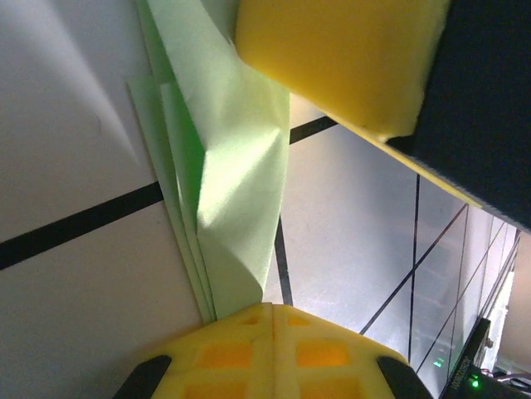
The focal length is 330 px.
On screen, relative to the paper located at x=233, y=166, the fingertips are lower.
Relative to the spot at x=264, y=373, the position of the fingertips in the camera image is higher.
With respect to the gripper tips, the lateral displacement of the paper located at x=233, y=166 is 0.3 inches to the left.
